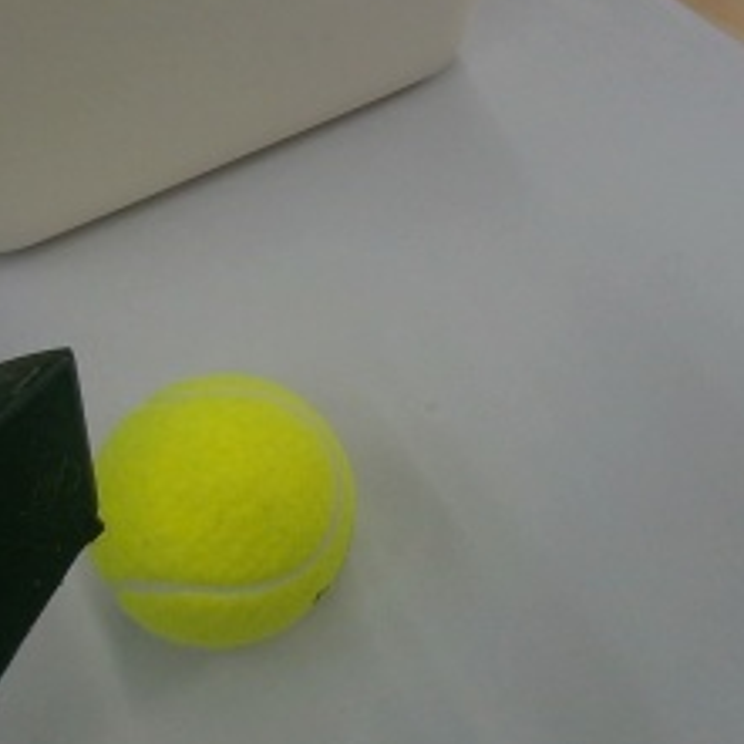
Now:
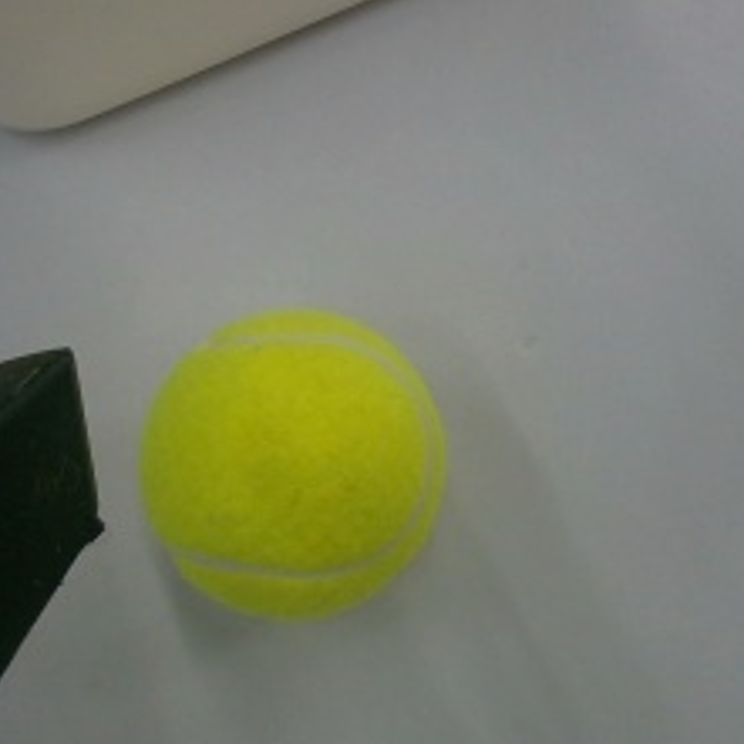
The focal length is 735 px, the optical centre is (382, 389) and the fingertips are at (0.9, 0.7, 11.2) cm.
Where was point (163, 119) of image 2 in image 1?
[108, 240]
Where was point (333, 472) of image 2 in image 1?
[251, 494]
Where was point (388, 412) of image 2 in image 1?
[299, 447]
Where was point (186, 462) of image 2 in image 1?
[125, 496]
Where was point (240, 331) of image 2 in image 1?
[172, 392]
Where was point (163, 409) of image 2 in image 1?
[106, 455]
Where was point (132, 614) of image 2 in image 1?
[75, 669]
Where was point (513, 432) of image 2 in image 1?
[422, 483]
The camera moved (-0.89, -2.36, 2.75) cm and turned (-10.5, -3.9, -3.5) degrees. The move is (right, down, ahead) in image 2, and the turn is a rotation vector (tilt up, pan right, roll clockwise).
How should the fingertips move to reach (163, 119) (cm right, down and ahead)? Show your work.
Match in image 1: (108, 240)
Lens distortion: small
Without the rotation = (108, 240) rotated by (10.5, 3.9, 3.5) degrees = (164, 82)
Parallax in y = 82 - 119 = -37 px
Pixels from centre = 82 - 389 = -307 px
Depth = (focal length × move down - pixels from centre × move ahead) / parallax = (735 × (-2.36) - (-307) × 2.75) / (-37) = (-1734.6 - (-844.25)) / (-37) = -890.35 / (-37) = 24.1 cm
Right of the camera = (x - centre x) × depth / focal length = (163 - 382) × 24.1 / 735 = -7.2 cm
Down from the camera = (y - centre y) × depth / focal length = (119 - 389) × 24.1 / 735 = -8.9 cm
From the fingertips = (right, down, depth) - fingertips = (-7.2, -8.9, 24.1) - (0.9, 0.7, 11.2) = (-8.1, -9.6, 12.9) cm
Between the fingers? no
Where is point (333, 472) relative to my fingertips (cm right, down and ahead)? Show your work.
Match in image 1: (251, 494)
Lens distortion: small
Without the rotation = (251, 494) rotated by (10.5, 3.9, 3.5) degrees = (301, 352)
Parallax in y = 352 - 472 = -120 px
Pixels from centre = 352 - 389 = -37 px
Depth = (focal length × move down - pixels from centre × move ahead) / parallax = (735 × (-2.36) - (-37) × 2.75) / (-120) = (-1734.6 - (-101.75)) / (-120) = -1632.85 / (-120) = 13.6 cm
Right of the camera = (x - centre x) × depth / focal length = (333 - 382) × 13.6 / 735 = -0.9 cm
Down from the camera = (y - centre y) × depth / focal length = (472 - 389) × 13.6 / 735 = 1.5 cm
From the fingertips = (right, down, depth) - fingertips = (-0.9, 1.5, 13.6) - (0.9, 0.7, 11.2) = (-1.8, 0.8, 2.4) cm
Between the fingers? no
